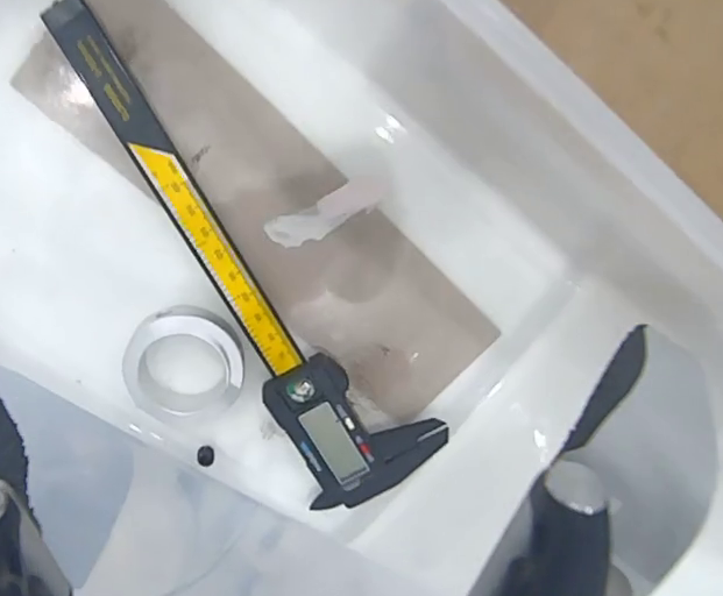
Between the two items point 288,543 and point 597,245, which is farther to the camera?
point 288,543

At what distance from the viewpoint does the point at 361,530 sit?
0.902ft

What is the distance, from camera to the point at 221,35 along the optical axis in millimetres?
201

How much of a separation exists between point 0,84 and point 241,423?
0.165 meters

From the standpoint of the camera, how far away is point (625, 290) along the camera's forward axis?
24.1 cm

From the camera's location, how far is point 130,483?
0.684 ft

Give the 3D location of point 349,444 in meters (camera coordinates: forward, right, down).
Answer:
(0.240, -0.004, 0.063)

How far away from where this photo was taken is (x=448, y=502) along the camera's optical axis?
0.278 metres

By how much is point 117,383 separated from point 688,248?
20.8 cm

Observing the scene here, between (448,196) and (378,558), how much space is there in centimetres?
17.8

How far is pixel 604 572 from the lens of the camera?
0.075 m

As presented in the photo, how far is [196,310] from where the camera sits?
22.6 cm

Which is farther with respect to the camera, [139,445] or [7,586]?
[139,445]

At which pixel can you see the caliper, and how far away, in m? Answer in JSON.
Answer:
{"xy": [210, 246], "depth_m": 0.212}

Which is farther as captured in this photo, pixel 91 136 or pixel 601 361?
pixel 601 361

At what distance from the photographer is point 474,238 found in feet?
0.801

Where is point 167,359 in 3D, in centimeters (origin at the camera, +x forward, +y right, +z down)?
(22.9, -8.2, 2.6)

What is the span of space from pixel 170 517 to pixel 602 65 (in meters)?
0.246
